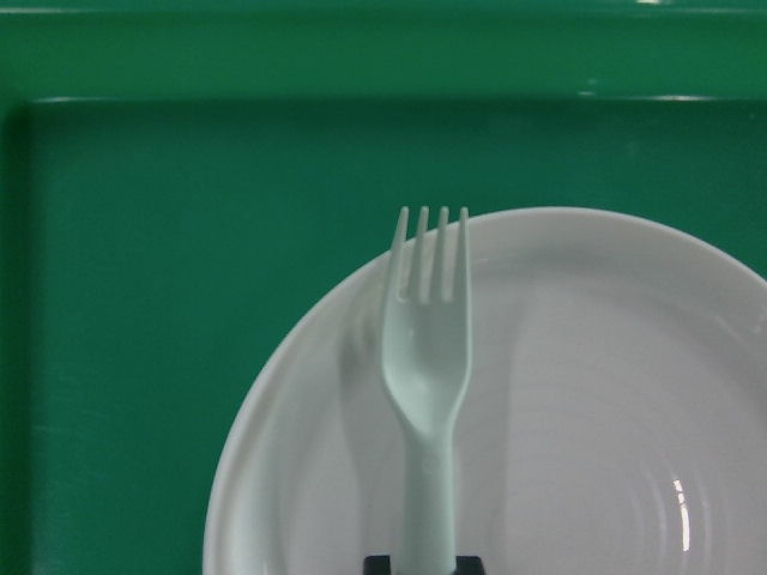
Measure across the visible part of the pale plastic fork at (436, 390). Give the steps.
True span ≈ 2.2 cm
Edge pixels: (386, 390), (465, 390)
Span in the image = 465 − 386 = 79 px
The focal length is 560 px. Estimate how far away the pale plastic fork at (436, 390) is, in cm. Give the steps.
Distance from the camera = focal length × true span / span in the image = 560 × 2.2 / 79 = 15.6 cm
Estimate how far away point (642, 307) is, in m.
0.165
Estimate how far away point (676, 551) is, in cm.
16.2
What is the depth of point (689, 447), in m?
0.164
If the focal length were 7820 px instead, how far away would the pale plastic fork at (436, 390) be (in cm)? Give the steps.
Distance from the camera = focal length × true span / span in the image = 7820 × 2.2 / 79 = 217.8 cm
